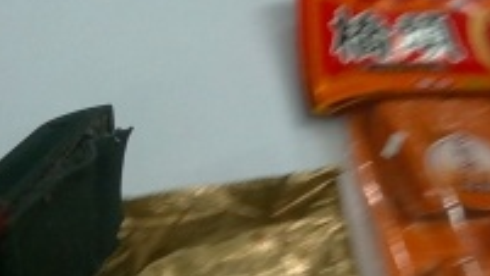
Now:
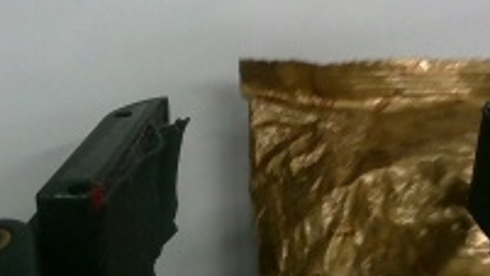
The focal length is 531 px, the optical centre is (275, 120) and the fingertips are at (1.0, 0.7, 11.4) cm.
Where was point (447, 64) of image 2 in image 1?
[215, 187]
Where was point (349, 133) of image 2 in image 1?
[149, 240]
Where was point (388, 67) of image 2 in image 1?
[177, 194]
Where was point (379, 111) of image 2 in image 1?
[174, 224]
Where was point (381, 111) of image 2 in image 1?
[176, 224]
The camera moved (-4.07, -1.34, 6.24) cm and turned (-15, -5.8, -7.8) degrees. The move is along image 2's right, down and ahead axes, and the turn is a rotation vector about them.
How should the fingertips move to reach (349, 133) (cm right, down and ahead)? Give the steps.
Match in image 1: (149, 240)
Lens distortion: small
Without the rotation = (149, 240) rotated by (15, 5.8, 7.8) degrees = (202, 85)
Parallax in x = 202 - 349 = -147 px
Pixels from centre = 202 - 275 = -73 px
Depth = (focal length · move right - pixels from centre · move ahead) / parallax = (531 · (-4.07) - (-73) · 6.24) / (-147) = (-2161.17 - (-455.52)) / (-147) = -1705.65 / (-147) = 11.6 cm
Right of the camera = (x - centre x) · depth / focal length = (349 - 275) · 11.6 / 531 = 1.6 cm
Down from the camera = (y - centre y) · depth / focal length = (133 - 120) · 11.6 / 531 = 0.3 cm
From the fingertips = (right, down, depth) - fingertips = (1.6, 0.3, 11.6) - (1.0, 0.7, 11.4) = (0.6, -0.4, 0.2) cm
If I closed now, would that point be between the fingertips? yes
